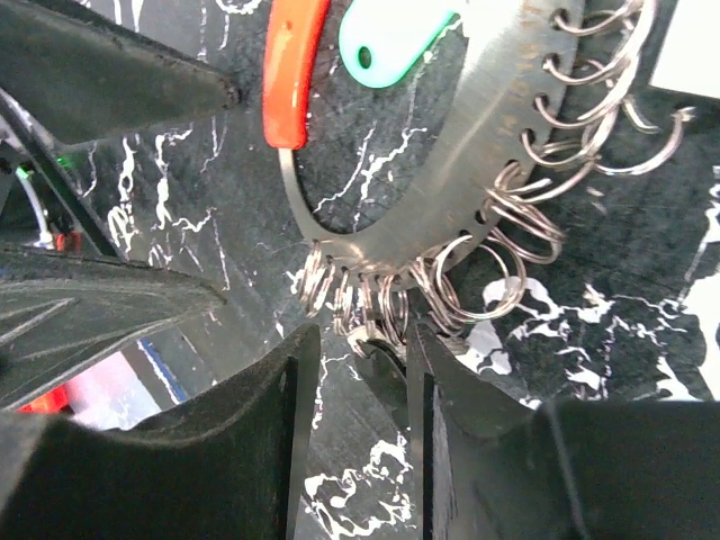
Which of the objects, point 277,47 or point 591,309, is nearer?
point 591,309

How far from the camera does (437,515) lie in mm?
83

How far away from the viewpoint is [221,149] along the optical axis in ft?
0.67

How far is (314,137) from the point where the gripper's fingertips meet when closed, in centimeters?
6.7

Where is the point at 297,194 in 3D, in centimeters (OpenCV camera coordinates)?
(-2.3, -2.8, 18.0)

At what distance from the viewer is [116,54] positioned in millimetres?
162

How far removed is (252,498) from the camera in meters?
0.08

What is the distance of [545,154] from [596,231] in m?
0.02

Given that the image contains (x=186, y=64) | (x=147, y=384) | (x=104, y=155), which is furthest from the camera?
(x=147, y=384)

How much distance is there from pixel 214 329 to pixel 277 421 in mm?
192

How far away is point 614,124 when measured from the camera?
100 mm

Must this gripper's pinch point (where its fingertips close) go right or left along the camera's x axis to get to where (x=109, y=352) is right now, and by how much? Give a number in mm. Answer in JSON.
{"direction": "left", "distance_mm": 72}

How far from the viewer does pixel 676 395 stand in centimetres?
11.1

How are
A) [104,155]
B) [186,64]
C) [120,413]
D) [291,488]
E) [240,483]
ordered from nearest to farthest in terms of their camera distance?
1. [240,483]
2. [291,488]
3. [186,64]
4. [104,155]
5. [120,413]

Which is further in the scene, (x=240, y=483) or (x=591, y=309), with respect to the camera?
(x=591, y=309)

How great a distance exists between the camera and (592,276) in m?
0.12

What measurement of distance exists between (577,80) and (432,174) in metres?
0.04

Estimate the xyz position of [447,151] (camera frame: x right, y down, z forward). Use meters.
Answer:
(0.023, -0.032, 0.130)

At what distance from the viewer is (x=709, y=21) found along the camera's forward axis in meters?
0.08

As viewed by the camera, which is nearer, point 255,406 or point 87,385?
point 255,406

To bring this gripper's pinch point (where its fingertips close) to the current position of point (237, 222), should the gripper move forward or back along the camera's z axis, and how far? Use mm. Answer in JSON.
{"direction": "forward", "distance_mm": 67}

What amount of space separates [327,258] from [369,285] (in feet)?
0.07

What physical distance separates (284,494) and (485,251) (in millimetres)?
79

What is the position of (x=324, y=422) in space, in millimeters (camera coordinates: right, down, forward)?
(-16, 72, 230)

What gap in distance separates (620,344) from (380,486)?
139mm

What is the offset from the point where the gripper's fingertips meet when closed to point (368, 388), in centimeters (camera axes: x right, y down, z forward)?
(0.3, 2.8, 4.5)

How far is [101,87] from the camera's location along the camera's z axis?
17.2 centimetres
